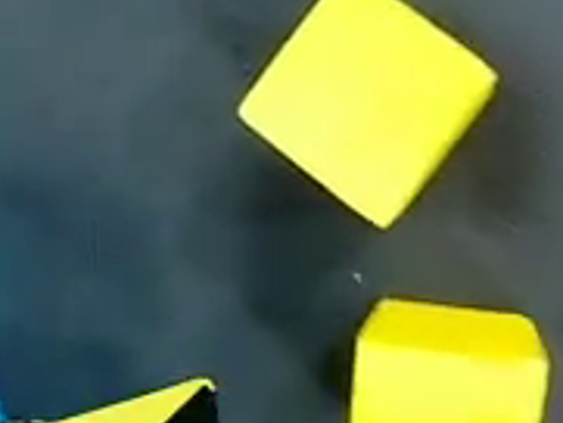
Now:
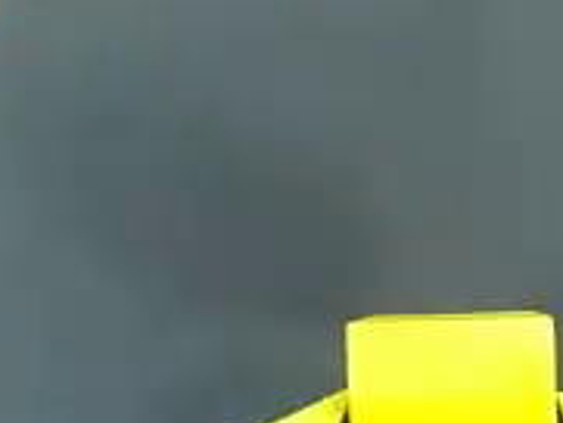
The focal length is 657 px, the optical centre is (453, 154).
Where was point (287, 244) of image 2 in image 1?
out of view
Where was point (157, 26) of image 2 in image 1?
out of view
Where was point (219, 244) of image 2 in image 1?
out of view
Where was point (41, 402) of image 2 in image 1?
out of view
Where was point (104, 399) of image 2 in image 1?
out of view
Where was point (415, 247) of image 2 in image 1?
out of view
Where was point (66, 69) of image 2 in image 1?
out of view
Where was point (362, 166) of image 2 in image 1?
out of view
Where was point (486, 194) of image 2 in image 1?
out of view
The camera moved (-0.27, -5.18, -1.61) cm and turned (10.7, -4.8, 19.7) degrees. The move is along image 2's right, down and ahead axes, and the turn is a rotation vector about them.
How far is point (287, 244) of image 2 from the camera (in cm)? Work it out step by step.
Same point in image 1: out of view, so can't triangulate
Depth ≈ 16.0 cm
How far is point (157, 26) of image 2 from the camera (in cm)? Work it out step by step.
Same point in image 1: out of view, so can't triangulate
Depth ≈ 17.5 cm
